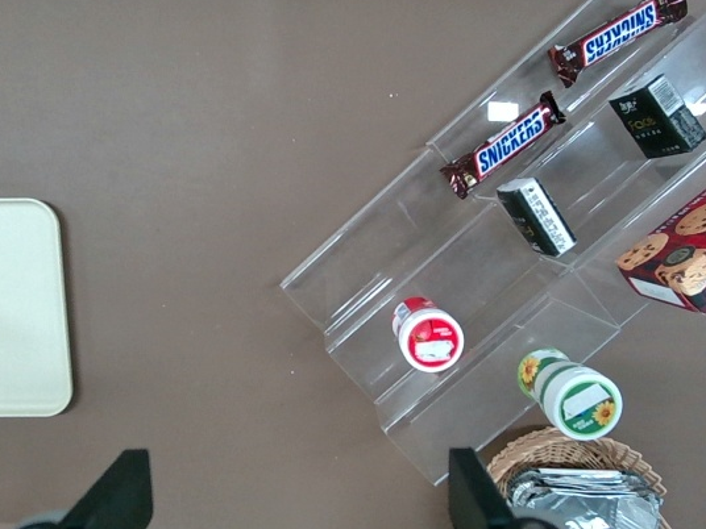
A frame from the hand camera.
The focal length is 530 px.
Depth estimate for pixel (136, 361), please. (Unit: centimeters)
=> About 62.5 cm
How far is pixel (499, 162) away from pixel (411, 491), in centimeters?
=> About 41.3 cm
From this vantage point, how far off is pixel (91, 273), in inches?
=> About 24.0 in
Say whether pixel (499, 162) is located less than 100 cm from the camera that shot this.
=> Yes
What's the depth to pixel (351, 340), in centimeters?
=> About 60.7 cm
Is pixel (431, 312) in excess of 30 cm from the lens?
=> Yes
